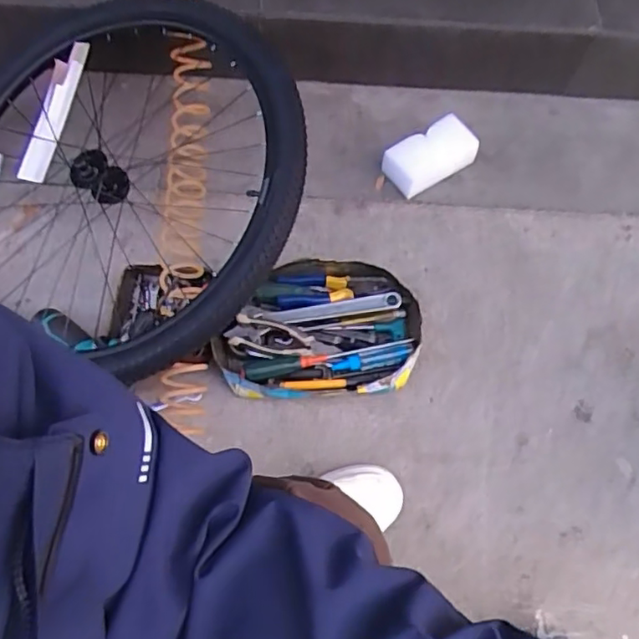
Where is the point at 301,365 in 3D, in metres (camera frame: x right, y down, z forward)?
(-0.028, 0.070, 0.915)

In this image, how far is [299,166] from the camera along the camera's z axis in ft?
2.694

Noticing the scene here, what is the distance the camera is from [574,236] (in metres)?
1.044

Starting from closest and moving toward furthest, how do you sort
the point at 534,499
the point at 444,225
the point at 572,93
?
the point at 534,499
the point at 444,225
the point at 572,93

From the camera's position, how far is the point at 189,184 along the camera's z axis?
1043mm

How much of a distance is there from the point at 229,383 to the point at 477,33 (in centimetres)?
73.1

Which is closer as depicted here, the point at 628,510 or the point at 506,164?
the point at 628,510

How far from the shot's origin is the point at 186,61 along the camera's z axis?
1.061 meters

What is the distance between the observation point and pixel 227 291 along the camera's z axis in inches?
32.39

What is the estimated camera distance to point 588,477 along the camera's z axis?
3.012ft

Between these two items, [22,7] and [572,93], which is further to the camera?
[572,93]

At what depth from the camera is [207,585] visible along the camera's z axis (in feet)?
0.996

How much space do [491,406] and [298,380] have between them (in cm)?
31.0

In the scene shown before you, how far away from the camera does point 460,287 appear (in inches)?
39.79

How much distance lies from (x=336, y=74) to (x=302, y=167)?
42.3cm

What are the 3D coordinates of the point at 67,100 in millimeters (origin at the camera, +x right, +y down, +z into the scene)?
(-407, -353, 959)

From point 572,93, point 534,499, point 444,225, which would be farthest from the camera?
point 572,93

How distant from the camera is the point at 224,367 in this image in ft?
3.028

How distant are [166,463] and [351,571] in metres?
0.112

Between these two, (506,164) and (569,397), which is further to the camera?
(506,164)

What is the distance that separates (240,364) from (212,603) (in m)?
0.635

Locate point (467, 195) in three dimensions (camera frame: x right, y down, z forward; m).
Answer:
(0.263, -0.220, 1.053)

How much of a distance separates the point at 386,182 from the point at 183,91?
39.4 cm
